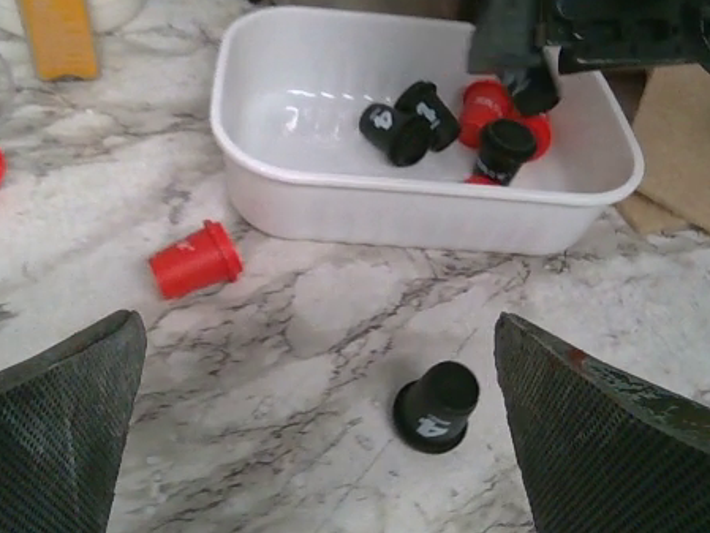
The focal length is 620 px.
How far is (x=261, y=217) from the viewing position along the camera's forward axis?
1.127 feet

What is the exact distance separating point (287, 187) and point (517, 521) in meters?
0.191

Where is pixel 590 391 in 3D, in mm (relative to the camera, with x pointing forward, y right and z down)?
(98, 37, 19)

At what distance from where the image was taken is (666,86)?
1.419 ft

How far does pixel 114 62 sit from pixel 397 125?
21.8 centimetres

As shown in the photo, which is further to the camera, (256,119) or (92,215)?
(256,119)

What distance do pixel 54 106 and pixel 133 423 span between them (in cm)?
23.9

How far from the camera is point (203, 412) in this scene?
0.956ft

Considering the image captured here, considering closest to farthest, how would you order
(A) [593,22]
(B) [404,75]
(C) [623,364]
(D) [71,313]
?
(A) [593,22] → (D) [71,313] → (C) [623,364] → (B) [404,75]

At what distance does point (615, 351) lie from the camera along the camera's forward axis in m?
0.353

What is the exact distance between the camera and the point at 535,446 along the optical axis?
0.124 meters

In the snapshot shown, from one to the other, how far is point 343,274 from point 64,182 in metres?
0.178

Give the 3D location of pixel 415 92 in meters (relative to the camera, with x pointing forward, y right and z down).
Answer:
(0.415, 0.040, -0.117)

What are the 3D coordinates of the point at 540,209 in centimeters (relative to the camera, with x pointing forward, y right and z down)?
(33.5, 9.8, -3.1)

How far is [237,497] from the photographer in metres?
0.271

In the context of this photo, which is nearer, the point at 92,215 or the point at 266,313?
the point at 266,313

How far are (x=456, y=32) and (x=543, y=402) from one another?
1.159 ft

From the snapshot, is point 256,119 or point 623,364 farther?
point 256,119

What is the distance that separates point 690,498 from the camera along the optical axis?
0.237ft

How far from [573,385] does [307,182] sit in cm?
21.8

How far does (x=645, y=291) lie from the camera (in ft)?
1.263

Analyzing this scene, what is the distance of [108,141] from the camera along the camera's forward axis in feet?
1.280

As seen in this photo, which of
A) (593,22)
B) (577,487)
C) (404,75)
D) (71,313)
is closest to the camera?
(577,487)
